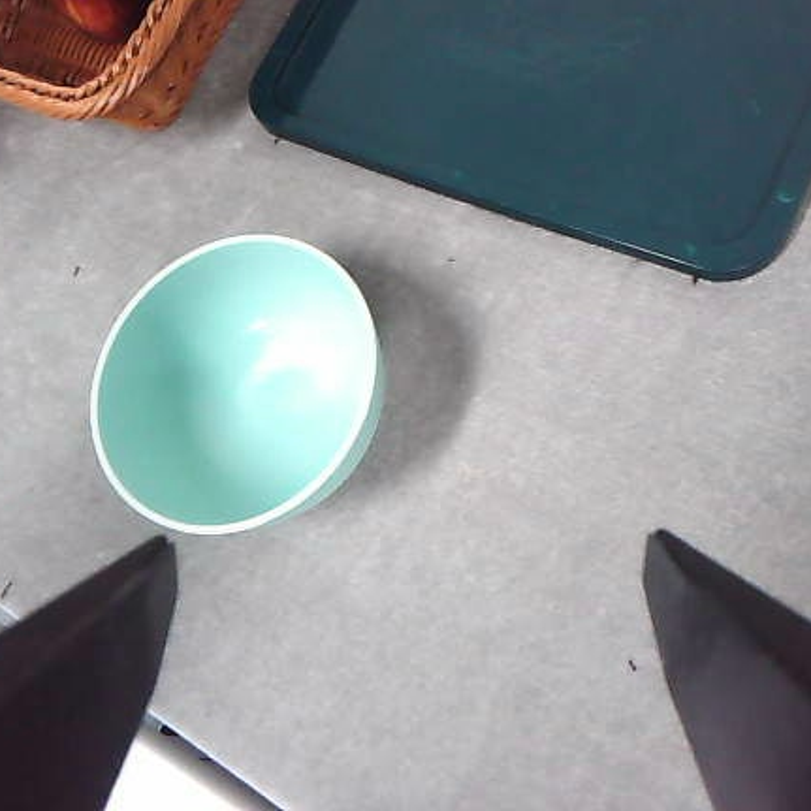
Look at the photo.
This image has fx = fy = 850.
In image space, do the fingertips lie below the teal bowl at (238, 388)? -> yes
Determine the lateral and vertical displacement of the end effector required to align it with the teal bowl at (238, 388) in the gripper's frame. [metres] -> left: 0.078 metres / down: 0.079 metres
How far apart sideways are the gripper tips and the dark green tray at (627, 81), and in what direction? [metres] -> right: 0.096 metres
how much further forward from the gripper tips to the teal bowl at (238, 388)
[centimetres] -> roughly 24.7 centimetres
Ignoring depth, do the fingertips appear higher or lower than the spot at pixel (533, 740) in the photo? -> higher
